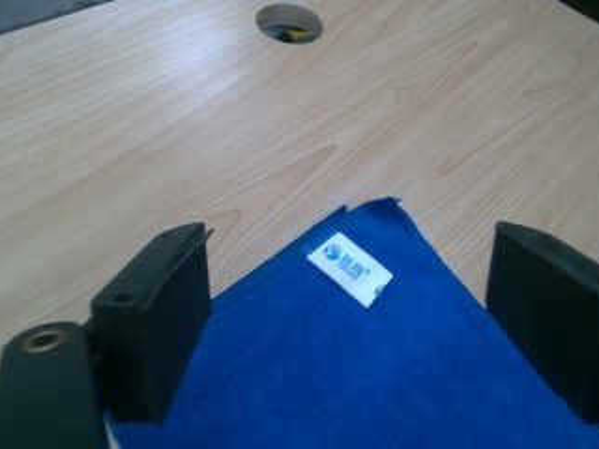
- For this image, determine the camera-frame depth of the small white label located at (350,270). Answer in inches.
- Somewhere near 7.5in.
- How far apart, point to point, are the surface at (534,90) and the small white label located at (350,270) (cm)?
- It's about 21.9cm.
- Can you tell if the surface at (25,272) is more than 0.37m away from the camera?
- No.
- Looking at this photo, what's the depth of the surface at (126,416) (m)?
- It's about 0.070m away.
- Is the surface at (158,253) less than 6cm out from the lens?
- No.
